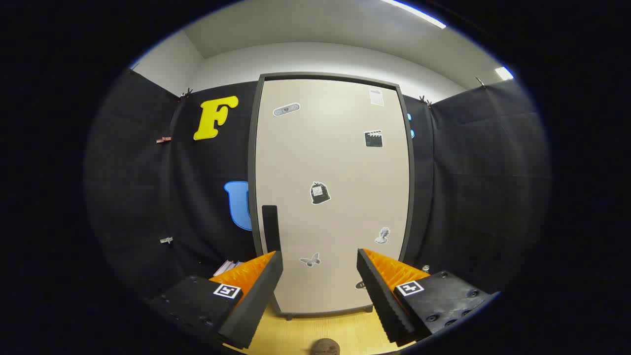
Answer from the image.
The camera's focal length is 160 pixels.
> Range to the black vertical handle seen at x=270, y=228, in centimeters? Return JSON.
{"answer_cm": 32.2}
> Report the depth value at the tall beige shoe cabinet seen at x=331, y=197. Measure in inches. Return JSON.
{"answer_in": 12.9}
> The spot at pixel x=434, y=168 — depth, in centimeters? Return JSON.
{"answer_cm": 91.7}
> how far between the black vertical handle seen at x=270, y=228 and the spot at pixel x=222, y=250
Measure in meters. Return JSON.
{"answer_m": 0.701}
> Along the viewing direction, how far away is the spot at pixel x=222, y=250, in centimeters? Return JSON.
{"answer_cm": 73.5}
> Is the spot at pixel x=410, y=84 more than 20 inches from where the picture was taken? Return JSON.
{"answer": true}
